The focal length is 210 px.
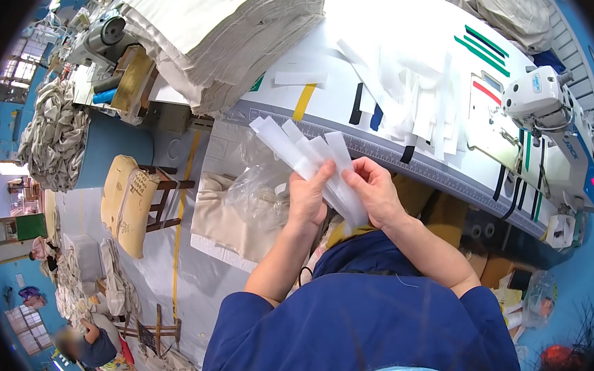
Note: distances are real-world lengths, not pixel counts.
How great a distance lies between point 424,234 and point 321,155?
20.5 cm

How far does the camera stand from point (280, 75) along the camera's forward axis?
363mm

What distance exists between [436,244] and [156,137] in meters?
1.604

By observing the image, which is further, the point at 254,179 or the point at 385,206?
the point at 254,179

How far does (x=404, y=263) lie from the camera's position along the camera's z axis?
342mm

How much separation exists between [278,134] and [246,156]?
44.2 centimetres

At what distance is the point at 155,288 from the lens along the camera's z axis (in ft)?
3.998

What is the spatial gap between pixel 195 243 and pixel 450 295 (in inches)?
34.29

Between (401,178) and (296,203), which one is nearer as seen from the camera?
(296,203)

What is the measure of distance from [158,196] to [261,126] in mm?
1190

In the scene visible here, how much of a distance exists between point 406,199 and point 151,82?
737 mm

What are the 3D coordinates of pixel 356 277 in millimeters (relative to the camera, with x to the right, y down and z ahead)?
(89, 138, 292)

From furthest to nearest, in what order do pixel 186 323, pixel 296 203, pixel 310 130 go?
pixel 186 323 > pixel 310 130 > pixel 296 203

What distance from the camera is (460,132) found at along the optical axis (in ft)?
0.963

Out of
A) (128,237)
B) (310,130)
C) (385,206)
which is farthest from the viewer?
(128,237)

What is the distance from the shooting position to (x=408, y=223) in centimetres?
28.5

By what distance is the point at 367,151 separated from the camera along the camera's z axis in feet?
1.175

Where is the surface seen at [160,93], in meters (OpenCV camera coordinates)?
(-0.346, -0.235, 0.422)

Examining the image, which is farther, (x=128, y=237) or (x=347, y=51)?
(x=128, y=237)

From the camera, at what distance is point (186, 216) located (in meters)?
1.180

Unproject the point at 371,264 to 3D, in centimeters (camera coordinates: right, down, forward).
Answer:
(13.9, 14.6, 36.2)

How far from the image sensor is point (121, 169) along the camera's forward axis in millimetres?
698

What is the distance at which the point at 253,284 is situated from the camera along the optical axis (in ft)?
1.182
